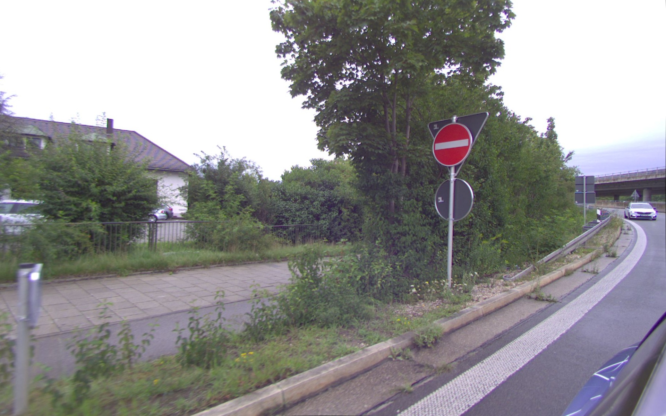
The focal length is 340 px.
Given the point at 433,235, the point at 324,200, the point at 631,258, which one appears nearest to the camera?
the point at 433,235

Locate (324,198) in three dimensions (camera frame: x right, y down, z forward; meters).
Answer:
(-0.17, -0.24, 15.75)

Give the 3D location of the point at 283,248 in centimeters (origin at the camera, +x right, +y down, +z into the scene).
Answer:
(-158, 151, 1216)

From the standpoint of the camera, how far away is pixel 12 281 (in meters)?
6.03

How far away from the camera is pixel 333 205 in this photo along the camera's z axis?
16.4 m

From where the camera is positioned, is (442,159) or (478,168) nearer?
(442,159)

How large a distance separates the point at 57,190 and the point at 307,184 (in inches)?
403

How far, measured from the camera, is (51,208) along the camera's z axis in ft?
27.3

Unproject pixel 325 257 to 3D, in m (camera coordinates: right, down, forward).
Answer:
(-0.10, 1.87, 12.48)

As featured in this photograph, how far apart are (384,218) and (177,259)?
5.34 m

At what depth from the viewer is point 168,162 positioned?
35603 mm

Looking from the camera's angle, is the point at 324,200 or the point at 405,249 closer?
the point at 405,249

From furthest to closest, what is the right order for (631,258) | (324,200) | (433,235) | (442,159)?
1. (324,200)
2. (631,258)
3. (433,235)
4. (442,159)

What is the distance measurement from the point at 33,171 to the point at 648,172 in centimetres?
8455

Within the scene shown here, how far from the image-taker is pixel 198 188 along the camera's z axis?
12468 millimetres

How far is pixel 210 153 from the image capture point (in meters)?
12.7

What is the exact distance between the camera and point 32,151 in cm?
828

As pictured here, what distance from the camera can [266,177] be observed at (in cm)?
1587

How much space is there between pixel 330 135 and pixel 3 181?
7163 mm

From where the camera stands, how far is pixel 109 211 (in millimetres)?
8495

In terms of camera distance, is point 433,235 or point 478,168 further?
point 478,168

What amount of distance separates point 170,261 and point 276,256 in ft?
11.1

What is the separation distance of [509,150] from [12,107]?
1106 inches
